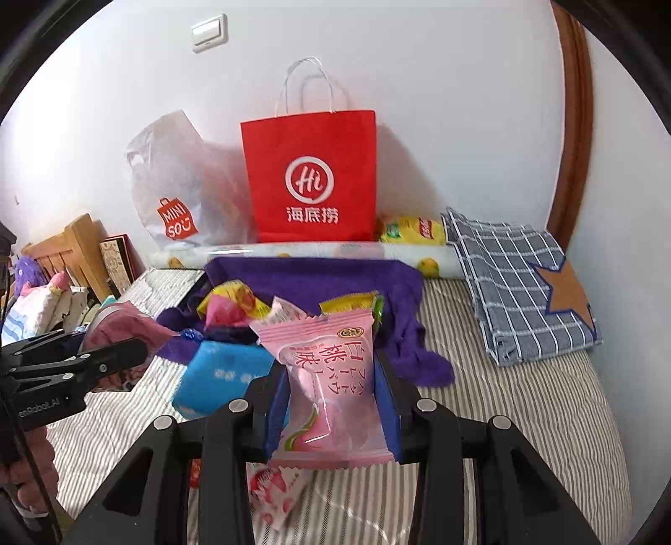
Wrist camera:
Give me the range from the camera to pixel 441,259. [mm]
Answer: Approx. 413 millimeters
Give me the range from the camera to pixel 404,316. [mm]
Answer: Approx. 307 millimeters
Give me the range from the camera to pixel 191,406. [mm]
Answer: Approx. 193 millimeters
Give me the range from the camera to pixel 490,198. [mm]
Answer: Approx. 471 millimeters
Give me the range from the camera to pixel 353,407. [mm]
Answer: Approx. 98 millimeters
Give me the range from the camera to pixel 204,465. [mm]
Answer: Approx. 50 millimeters
